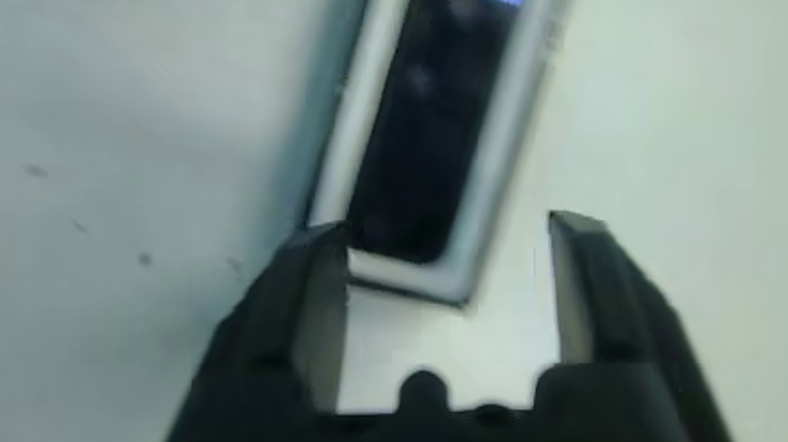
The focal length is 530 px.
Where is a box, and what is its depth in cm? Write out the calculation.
Position in the image: (539, 61)
Endpoints: (353, 47), (536, 103)
Size in pixels = √((536 - 353)² + (103 - 47)²) = 191 px
Real size ≈ 4.6 cm
Distance from the camera = focal length × real size / size in pixels = 530 × 4.6 / 191 = 12.8 cm
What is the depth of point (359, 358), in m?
0.15
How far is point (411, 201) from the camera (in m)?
0.13
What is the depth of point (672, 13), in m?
0.16
